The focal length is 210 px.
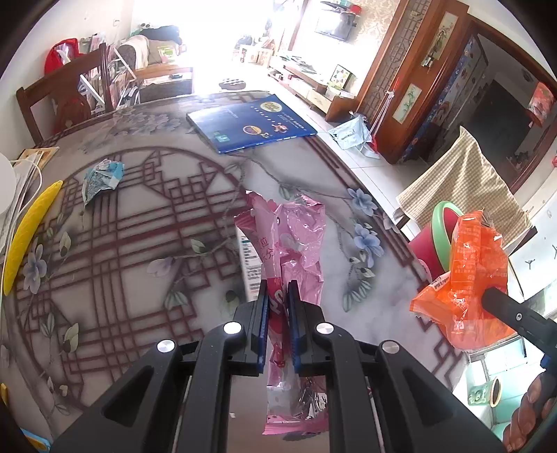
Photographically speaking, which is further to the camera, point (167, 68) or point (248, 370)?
point (167, 68)

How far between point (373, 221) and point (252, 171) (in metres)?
0.222

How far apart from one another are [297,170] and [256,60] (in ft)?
14.958

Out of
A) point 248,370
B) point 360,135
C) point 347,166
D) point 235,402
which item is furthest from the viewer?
point 360,135

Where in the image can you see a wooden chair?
(66, 97)

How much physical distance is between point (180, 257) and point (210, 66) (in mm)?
4153

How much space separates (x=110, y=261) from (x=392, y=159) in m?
2.551

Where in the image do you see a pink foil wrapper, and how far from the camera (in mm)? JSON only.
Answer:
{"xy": [296, 240], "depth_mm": 123}

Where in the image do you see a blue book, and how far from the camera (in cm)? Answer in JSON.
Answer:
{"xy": [251, 121], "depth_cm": 42.3}

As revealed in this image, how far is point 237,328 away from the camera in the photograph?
7.6cm

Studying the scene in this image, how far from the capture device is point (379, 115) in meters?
1.740

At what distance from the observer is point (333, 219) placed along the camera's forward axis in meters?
0.326

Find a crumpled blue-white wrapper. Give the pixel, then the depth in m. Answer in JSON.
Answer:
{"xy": [101, 177], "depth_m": 0.226}

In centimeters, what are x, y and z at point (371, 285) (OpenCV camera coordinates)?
(13.1, 7.0, 27.6)

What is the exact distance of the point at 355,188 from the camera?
38.8cm

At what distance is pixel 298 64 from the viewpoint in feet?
8.205

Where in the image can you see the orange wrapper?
(470, 272)

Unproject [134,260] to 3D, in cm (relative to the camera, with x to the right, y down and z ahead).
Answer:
(-17.4, 3.0, 21.6)

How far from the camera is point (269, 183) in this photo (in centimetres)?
33.6

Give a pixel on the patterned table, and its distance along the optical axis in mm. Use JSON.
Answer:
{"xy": [139, 226], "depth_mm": 241}

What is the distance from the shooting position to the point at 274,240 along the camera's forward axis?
104 millimetres

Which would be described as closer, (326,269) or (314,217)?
(314,217)

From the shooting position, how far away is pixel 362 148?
2037 millimetres
